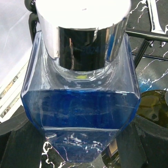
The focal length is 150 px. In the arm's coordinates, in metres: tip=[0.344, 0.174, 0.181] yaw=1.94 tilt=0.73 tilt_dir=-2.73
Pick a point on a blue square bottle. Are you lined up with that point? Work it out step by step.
Blue square bottle: pixel (80, 112)
Spot straight below the gripper: (80, 103)
Error right in the picture: about 0.004 m
Error up in the picture: about 0.016 m, ignoring height (the point only appears below the landing spot because of the viewpoint)
Picture right, in the arm's axes = (cos(yaw), sin(yaw)) = (cos(1.94), sin(1.94)) = (-0.361, 0.933)
Picture up, in the arm's axes = (-sin(yaw), cos(yaw)) = (-0.933, -0.361)
Move = error right * picture right + error up * picture up = 0.004 * (-0.361, 0.933) + 0.016 * (-0.933, -0.361) = (-0.016, -0.002) m
New position = tip + move = (0.344, 0.174) + (-0.016, -0.002) = (0.328, 0.172) m
Length of the move = sqrt((-0.016)^2 + (-0.002)^2) = 0.016 m
Lined up (within 0.02 m)? 0.016 < 0.02, so yes
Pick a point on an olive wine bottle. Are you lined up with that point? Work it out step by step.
Olive wine bottle: pixel (152, 105)
Spot straight below the gripper: (80, 103)
Error right in the picture: about 0.070 m
Error up in the picture: about -0.001 m
Picture right, in the arm's axes = (cos(yaw), sin(yaw)) = (cos(1.94), sin(1.94)) = (-0.361, 0.933)
Picture up, in the arm's axes = (-sin(yaw), cos(yaw)) = (-0.933, -0.361)
Move = error right * picture right + error up * picture up = 0.070 * (-0.361, 0.933) + (-0.001) * (-0.933, -0.361) = (-0.024, 0.066) m
New position = tip + move = (0.344, 0.174) + (-0.024, 0.066) = (0.320, 0.240) m
Length of the move = sqrt((-0.024)^2 + 0.066^2) = 0.070 m
Lined up (within 0.02 m)? 0.070 >= 0.02, so no
